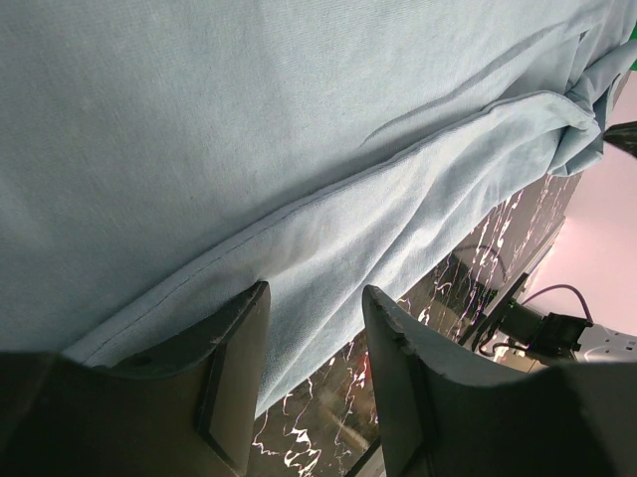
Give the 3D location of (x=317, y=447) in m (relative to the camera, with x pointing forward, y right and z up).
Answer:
(0.315, -0.002, -0.168)

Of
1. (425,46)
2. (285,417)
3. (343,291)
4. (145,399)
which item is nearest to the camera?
(145,399)

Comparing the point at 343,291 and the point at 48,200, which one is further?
the point at 343,291

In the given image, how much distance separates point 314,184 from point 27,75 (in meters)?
0.094

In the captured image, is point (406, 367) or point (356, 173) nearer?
point (406, 367)

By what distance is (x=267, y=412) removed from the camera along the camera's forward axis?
0.722 feet

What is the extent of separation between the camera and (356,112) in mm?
150

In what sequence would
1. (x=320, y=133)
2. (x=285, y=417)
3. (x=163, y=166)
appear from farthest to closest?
(x=285, y=417), (x=320, y=133), (x=163, y=166)

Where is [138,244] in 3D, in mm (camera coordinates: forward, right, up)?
(108, -51, -1)

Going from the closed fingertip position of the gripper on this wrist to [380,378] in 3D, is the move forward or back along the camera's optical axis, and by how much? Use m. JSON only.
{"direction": "back", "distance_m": 0.033}

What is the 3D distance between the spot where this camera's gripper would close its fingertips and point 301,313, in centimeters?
2.9

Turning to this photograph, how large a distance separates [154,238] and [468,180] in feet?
0.639

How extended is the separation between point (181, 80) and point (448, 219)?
0.661 ft

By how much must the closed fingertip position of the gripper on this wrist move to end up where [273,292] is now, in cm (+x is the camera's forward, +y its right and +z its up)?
(0.8, -1.7, -0.1)

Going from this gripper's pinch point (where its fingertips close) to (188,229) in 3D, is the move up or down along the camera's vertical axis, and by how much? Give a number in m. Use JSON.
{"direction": "up", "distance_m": 0.023}

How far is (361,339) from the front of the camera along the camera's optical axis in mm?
276

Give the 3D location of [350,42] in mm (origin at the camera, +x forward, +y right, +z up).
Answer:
(131, 11, 68)

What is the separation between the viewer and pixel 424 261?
25.2 cm

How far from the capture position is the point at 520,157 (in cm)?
31.6

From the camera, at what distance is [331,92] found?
136mm

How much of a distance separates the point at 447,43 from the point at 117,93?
14.5 cm

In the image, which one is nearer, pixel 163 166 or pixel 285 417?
pixel 163 166

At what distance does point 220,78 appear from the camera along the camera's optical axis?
0.103 metres

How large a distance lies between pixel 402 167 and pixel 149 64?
4.61 inches

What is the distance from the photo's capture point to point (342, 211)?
0.529ft

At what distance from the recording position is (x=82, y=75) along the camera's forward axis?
0.080 m

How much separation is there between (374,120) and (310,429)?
0.227 m
